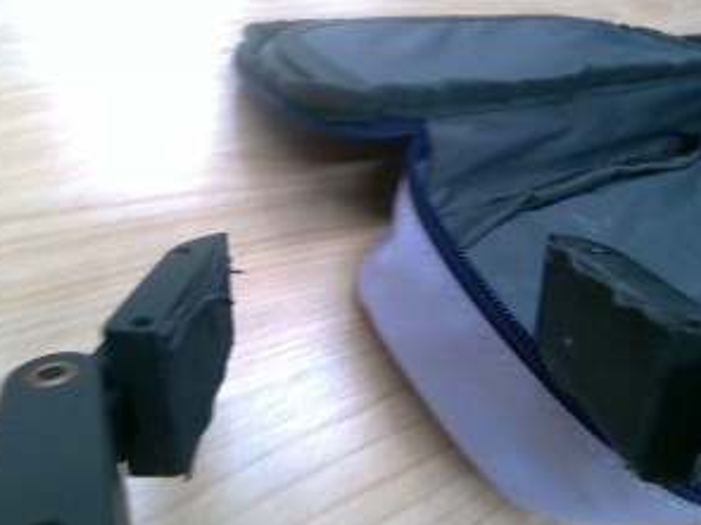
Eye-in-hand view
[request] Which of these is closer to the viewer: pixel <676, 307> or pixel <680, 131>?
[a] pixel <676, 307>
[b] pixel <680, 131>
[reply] a
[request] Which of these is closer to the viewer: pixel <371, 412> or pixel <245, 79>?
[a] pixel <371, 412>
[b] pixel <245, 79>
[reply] a
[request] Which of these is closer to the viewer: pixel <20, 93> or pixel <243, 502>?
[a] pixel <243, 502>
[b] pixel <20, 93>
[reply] a
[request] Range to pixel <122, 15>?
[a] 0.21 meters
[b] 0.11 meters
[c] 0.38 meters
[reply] a
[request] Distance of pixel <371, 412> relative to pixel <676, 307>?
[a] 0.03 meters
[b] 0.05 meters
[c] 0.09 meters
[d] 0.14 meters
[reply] c
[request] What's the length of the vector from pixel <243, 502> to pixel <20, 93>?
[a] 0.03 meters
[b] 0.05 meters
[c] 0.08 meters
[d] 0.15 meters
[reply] d
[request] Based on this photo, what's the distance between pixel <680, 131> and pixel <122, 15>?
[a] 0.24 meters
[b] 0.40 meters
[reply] a
